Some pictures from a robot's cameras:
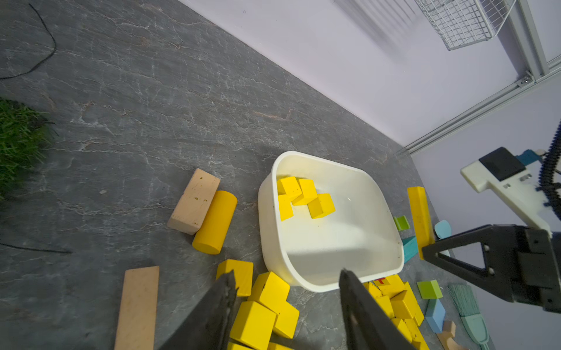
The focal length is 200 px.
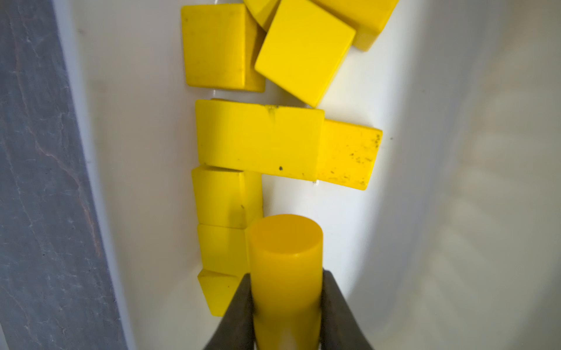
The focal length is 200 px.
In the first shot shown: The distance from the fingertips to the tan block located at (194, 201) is 145 millimetres.
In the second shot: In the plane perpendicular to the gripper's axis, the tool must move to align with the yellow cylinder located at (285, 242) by 1 millimetre to the right and 38 millimetres up.
